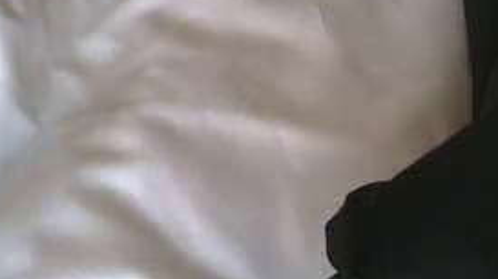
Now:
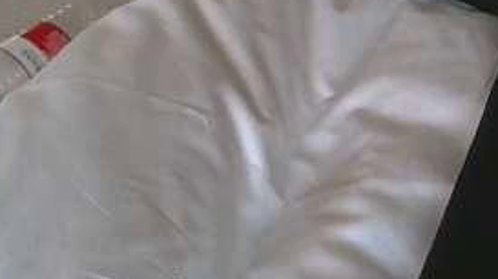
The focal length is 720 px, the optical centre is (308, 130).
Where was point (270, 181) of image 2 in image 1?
[17, 97]
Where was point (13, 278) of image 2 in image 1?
out of view
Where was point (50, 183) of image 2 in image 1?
out of view
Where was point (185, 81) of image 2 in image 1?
out of view
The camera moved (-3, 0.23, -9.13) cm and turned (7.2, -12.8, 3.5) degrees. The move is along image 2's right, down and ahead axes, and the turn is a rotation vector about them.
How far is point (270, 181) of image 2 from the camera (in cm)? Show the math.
Same point in image 1: (17, 97)
Lens distortion: small
With the camera's turn undone = (17, 97) rotated by (-7.2, 12.8, -3.5) degrees = (192, 199)
Parallax in x = 192 - 270 = -78 px
Pixels from centre = 192 - 308 = -116 px
Depth = (focal length * move right - pixels from centre * move ahead) / parallax = (720 * (-3) - (-116) * (-9.13)) / (-78) = (-2160 - 1059.08) / (-78) = -3219.08 / (-78) = 41.3 cm
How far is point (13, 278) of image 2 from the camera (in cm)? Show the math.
Same point in image 1: out of view, so can't triangulate
Estimated depth: about 28.5 cm
